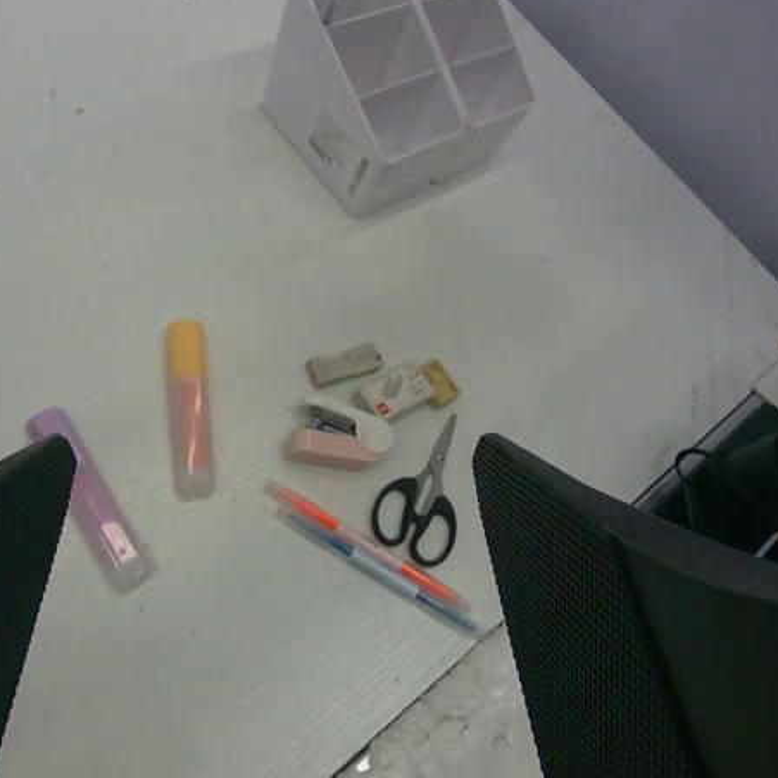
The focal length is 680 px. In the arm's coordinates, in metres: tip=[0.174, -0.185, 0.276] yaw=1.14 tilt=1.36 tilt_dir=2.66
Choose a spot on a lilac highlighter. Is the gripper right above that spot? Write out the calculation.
Lilac highlighter: at (125, 558)
Spot straight below the gripper: (167, 640)
Error right in the image ~ -0.029 m
Error up in the image ~ 0.042 m
Image right, in the arm's axes = (cos(yaw), sin(yaw)) = (cos(1.14), sin(1.14)) = (0.418, 0.909)
Image up, in the arm's axes = (-sin(yaw), cos(yaw)) = (-0.909, 0.418)
Move = error right * image right + error up * image up = -0.029 * (0.418, 0.909) + 0.042 * (-0.909, 0.418) = (-0.050, -0.009) m
Goal = tip + move = (0.174, -0.185) + (-0.050, -0.009) = (0.124, -0.194) m
Distance to move = sqrt((-0.050)**2 + (-0.009)**2) = 0.051 m
Lined up (within 0.02 m)? 0.051 >= 0.02, so no
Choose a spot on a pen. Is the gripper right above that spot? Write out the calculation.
Pen: at (297, 502)
Spot straight below the gripper: (167, 640)
Error right in the image ~ 0.074 m
Error up in the image ~ 0.085 m
Image right, in the arm's axes = (cos(yaw), sin(yaw)) = (cos(1.14), sin(1.14)) = (0.418, 0.909)
Image up, in the arm's axes = (-sin(yaw), cos(yaw)) = (-0.909, 0.418)
Move = error right * image right + error up * image up = 0.074 * (0.418, 0.909) + 0.085 * (-0.909, 0.418) = (-0.046, 0.103) m
Goal = tip + move = (0.174, -0.185) + (-0.046, 0.103) = (0.128, -0.082) m
Distance to move = sqrt((-0.046)**2 + 0.103**2) = 0.113 m
Lined up (within 0.02 m)? 0.113 >= 0.02, so no
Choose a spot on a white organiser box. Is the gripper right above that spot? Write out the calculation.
White organiser box: at (397, 88)
Spot straight below the gripper: (167, 640)
Error right in the image ~ 0.130 m
Error up in the image ~ 0.389 m
Image right, in the arm's axes = (cos(yaw), sin(yaw)) = (cos(1.14), sin(1.14)) = (0.418, 0.909)
Image up, in the arm's axes = (-sin(yaw), cos(yaw)) = (-0.909, 0.418)
Move = error right * image right + error up * image up = 0.130 * (0.418, 0.909) + 0.389 * (-0.909, 0.418) = (-0.299, 0.281) m
Goal = tip + move = (0.174, -0.185) + (-0.299, 0.281) = (-0.125, 0.096) m
Distance to move = sqrt((-0.299)**2 + 0.281**2) = 0.410 m
Lined up (within 0.02 m)? 0.410 >= 0.02, so no
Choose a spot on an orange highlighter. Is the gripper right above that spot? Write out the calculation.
Orange highlighter: at (190, 407)
Spot straight below the gripper: (167, 640)
Error right in the image ~ 0.000 m
Error up in the image ~ 0.136 m
Image right, in the arm's axes = (cos(yaw), sin(yaw)) = (cos(1.14), sin(1.14)) = (0.418, 0.909)
Image up, in the arm's axes = (-sin(yaw), cos(yaw)) = (-0.909, 0.418)
Move = error right * image right + error up * image up = 0.000 * (0.418, 0.909) + 0.136 * (-0.909, 0.418) = (-0.124, 0.057) m
Goal = tip + move = (0.174, -0.185) + (-0.124, 0.057) = (0.050, -0.128) m
Distance to move = sqrt((-0.124)**2 + 0.057**2) = 0.136 m
Lined up (within 0.02 m)? 0.136 >= 0.02, so no
